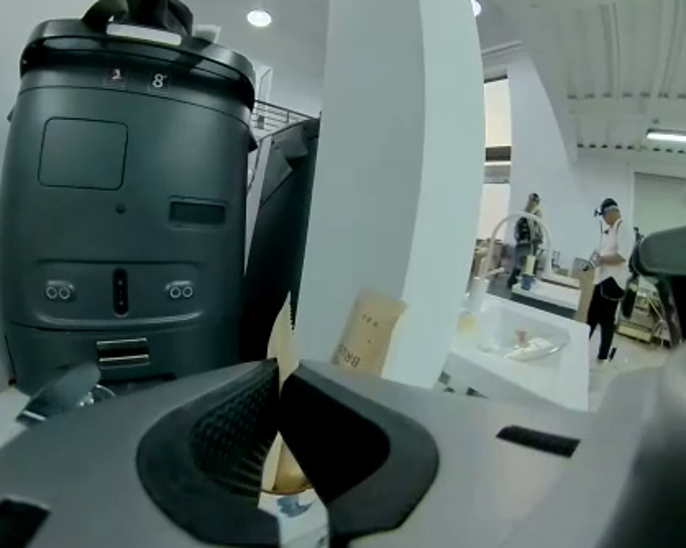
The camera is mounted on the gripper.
Which of these is closer to the viewer: the surface at (391, 279) or the surface at (352, 202)? The nearer one is the surface at (391, 279).
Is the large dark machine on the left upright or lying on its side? It is standing upright.
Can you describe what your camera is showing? My gripper is in front in a bright white room, with a tan paper packet by the jaws, a large dark machine on the left, a pale pillar in the middle, and a white sink and two people on the right.
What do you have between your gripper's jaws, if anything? A tan paper packet appears to be between my jaws.
What is the distance between the camera and the machine at pixel (127, 207)? A rough figure will do. Estimated at 31 cm.
